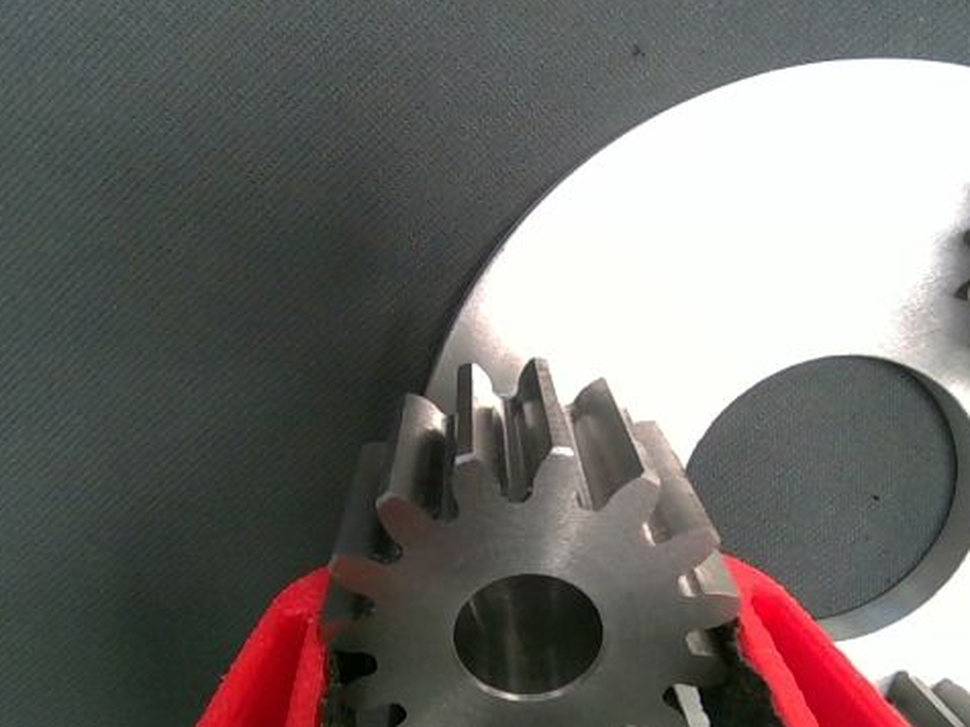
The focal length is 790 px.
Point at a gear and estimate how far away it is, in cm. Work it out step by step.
Location: (499, 656)
Edges: (343, 528), (705, 629)
Size in pixels = sqrt((705 - 343)^2 + (629 - 528)^2) = 376 px
Real size ≈ 3.7 cm
Distance from the camera = focal length * real size / size in pixels = 790 * 3.7 / 376 = 7.8 cm
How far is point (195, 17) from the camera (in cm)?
11.6
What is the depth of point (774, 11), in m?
0.115
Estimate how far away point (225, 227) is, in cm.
12.4
